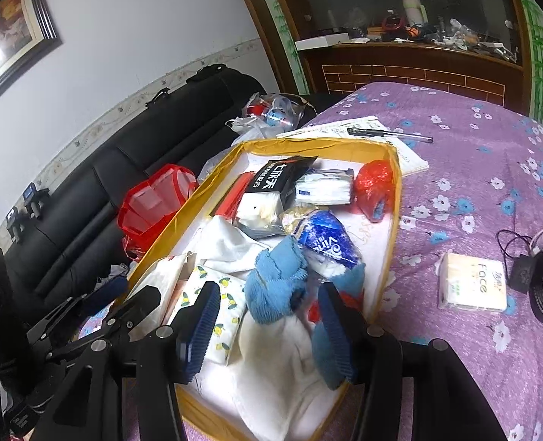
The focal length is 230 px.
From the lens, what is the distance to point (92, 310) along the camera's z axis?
6.13 inches

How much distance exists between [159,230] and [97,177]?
2.109 ft

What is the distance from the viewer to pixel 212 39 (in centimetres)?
115.2

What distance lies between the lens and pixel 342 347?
0.245 ft

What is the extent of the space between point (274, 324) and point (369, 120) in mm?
379

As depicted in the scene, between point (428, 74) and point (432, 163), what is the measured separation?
2.794 feet

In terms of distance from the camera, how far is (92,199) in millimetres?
800

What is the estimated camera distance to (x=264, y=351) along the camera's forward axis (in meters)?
0.15

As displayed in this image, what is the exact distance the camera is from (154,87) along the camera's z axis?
1045mm

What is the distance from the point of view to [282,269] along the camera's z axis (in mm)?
150

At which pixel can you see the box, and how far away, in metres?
(394,208), 0.178 metres

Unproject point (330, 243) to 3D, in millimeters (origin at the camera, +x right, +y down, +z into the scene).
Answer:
(49, 19, 190)

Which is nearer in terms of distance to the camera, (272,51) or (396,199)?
(396,199)

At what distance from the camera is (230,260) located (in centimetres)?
21.9

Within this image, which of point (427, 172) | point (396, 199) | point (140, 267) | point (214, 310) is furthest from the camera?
point (427, 172)

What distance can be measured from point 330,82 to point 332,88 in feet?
0.12

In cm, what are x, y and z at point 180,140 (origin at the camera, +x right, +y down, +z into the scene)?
(-43.8, -39.1, 102.8)

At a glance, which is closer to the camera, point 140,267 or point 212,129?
point 140,267
